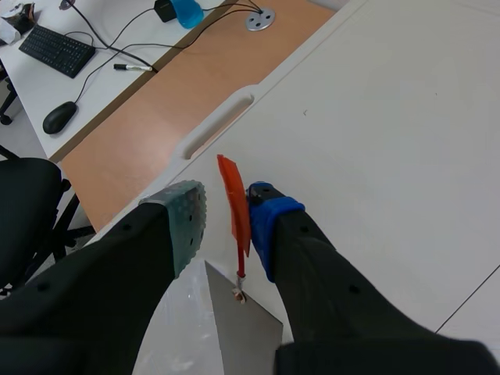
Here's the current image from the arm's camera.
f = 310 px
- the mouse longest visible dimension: 11 cm.
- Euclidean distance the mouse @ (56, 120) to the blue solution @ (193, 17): 45 cm.
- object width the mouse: 5 cm.
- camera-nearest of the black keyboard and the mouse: The mouse.
